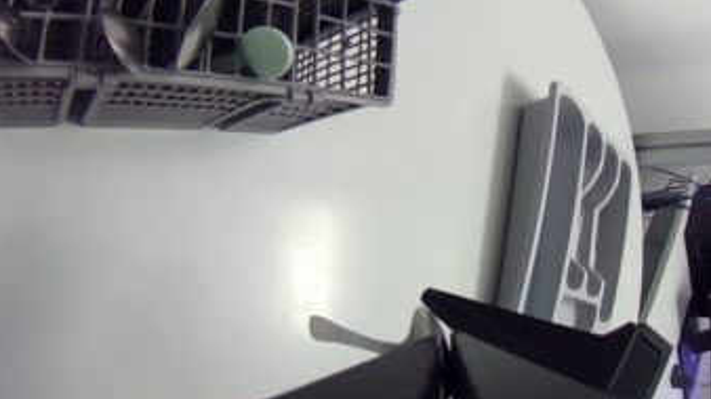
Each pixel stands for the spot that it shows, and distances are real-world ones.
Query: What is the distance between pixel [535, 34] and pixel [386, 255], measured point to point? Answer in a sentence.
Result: I'd say 40.2 centimetres.
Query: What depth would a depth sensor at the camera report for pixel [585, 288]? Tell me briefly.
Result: Looks like 56.5 centimetres.
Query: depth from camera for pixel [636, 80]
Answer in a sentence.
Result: It's roughly 99.5 centimetres from the lens.
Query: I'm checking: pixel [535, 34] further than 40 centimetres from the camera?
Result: yes
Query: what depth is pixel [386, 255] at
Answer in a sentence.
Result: It's 41.1 centimetres away.
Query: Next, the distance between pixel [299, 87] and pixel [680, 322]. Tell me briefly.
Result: Around 135.4 centimetres, point to point.
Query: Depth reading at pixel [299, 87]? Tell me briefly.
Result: 22.0 centimetres.
